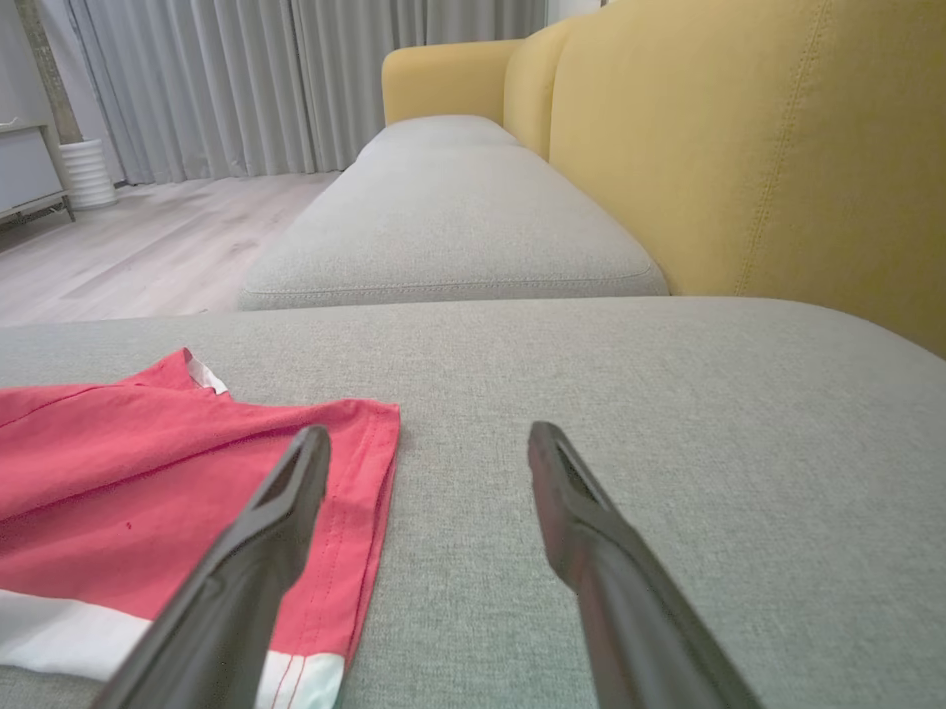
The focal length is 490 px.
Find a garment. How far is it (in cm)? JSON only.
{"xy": [5, 516], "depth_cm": 18.8}
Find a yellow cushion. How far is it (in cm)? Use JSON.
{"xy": [809, 138], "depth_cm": 43.8}
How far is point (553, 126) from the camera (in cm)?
136.4
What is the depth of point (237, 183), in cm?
332.7
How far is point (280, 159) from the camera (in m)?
3.469
